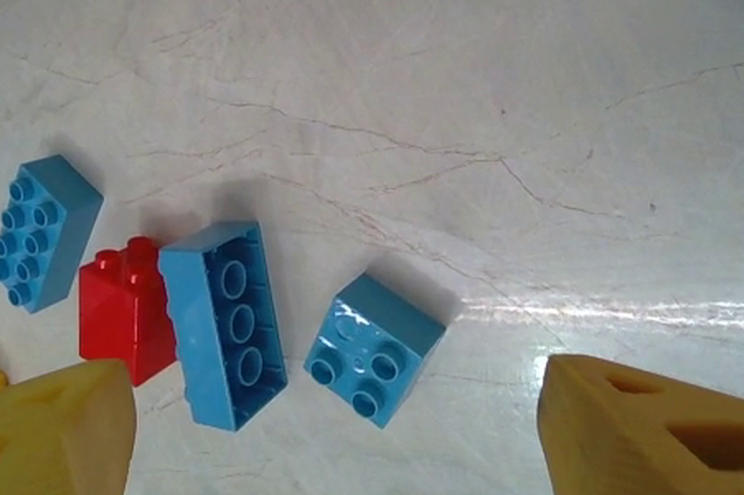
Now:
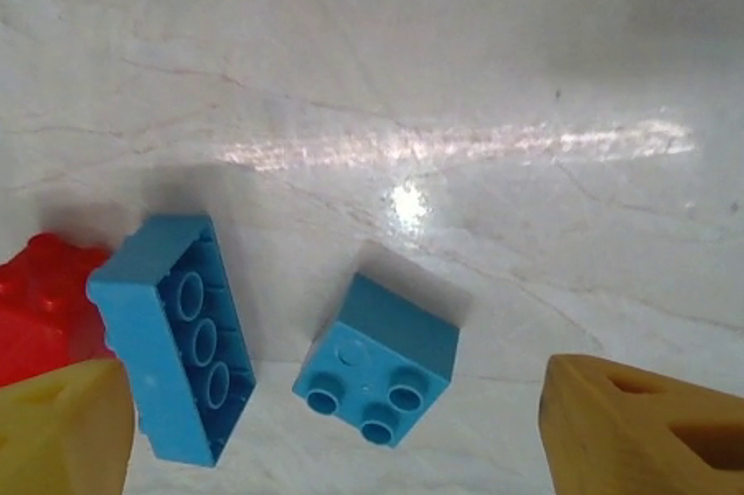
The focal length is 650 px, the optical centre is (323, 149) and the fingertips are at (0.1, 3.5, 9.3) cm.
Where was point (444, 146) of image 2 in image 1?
[425, 158]
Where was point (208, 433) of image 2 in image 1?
[234, 402]
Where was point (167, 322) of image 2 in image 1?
[209, 288]
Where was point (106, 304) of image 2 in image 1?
[169, 274]
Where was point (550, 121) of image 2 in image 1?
[500, 134]
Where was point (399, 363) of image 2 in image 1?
[382, 337]
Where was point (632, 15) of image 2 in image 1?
[549, 47]
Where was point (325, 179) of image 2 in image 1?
[340, 188]
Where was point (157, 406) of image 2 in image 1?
[196, 366]
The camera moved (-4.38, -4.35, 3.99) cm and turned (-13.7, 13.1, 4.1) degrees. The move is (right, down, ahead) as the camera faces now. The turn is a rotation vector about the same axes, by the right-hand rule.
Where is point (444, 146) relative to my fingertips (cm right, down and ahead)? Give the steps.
Same point in image 1: (425, 158)
Lens distortion: small
Without the rotation = (425, 158) rotated by (13.7, -13.1, -4.1) degrees = (270, -2)
Shift in x = 270 - 444 = -174 px
Pixels from centre = 270 - 323 = -53 px
Depth = (focal length * move right - pixels from centre * move ahead) / shift = (650 * (-4.38) - (-53) * 3.99) / (-174) = (-2847 - (-211.47)) / (-174) = -2635.53 / (-174) = 15.1 cm
Right of the camera = (x - centre x) * depth / focal length = (444 - 323) * 15.1 / 650 = 2.8 cm
Down from the camera = (y - centre y) * depth / focal length = (146 - 149) * 15.1 / 650 = -0.1 cm
From the fingertips = (right, down, depth) - fingertips = (2.8, -0.1, 15.1) - (0.1, 3.5, 9.3) = (2.7, -3.6, 5.8) cm
Between the fingers? no
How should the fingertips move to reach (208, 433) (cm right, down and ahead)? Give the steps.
Same point in image 1: (234, 402)
Lens distortion: small
Without the rotation = (234, 402) rotated by (13.7, -13.1, -4.1) degrees = (99, 255)
Shift in y = 255 - 433 = -178 px
Pixels from centre = 255 - 149 = 106 px
Depth = (focal length * move down - pixels from centre * move ahead) / shift = (650 * (-4.35) - 106 * 3.99) / (-178) = (-2827.5 - 422.94) / (-178) = -3250.44 / (-178) = 18.3 cm
Right of the camera = (x - centre x) * depth / focal length = (208 - 323) * 18.3 / 650 = -3.2 cm
Down from the camera = (y - centre y) * depth / focal length = (433 - 149) * 18.3 / 650 = 8.0 cm
From the fingertips = (right, down, depth) - fingertips = (-3.2, 8.0, 18.3) - (0.1, 3.5, 9.3) = (-3.3, 4.5, 9.0) cm
Between the fingers? no
